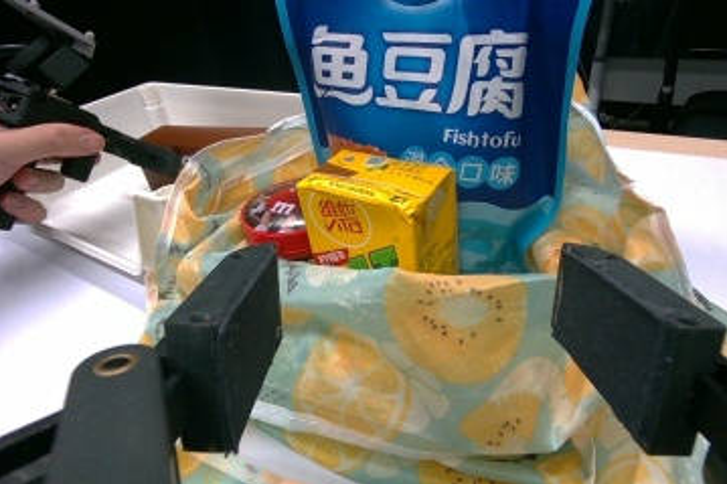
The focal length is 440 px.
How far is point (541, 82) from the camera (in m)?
0.18
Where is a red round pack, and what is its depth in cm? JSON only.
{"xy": [274, 217], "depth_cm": 24.2}
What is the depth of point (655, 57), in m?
1.42
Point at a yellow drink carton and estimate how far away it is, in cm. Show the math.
Position in the image: (375, 217)
Endpoints: (301, 206), (457, 215)
Span in pixels = sqrt((457 - 301)^2 + (215 - 206)^2) = 156 px
True span: about 7.3 cm
Distance from the camera = focal length * true span / span in pixels = 440 * 7.3 / 156 = 20.6 cm
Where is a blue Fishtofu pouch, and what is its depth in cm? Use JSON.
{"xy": [436, 92], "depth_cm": 20.6}
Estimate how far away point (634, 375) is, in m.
0.08
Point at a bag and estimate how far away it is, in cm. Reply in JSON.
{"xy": [436, 335], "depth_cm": 14.8}
